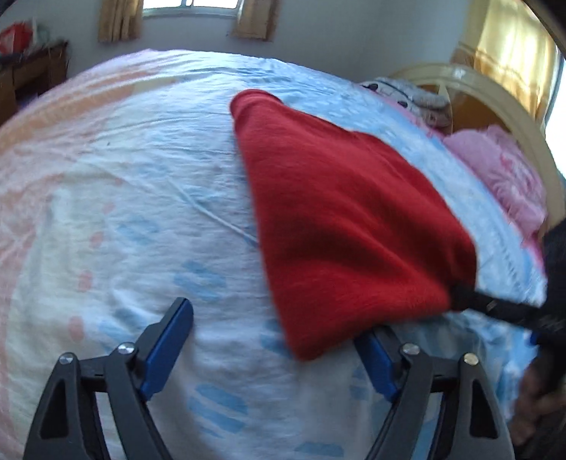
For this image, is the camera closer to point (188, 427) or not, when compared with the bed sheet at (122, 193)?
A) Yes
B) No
A)
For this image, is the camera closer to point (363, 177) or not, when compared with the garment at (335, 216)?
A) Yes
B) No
B)
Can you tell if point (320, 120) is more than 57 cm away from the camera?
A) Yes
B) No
B)
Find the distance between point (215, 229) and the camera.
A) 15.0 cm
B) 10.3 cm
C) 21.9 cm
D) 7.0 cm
A)
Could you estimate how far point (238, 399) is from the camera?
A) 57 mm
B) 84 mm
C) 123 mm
B)
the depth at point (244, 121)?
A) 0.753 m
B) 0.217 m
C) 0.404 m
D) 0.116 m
B)
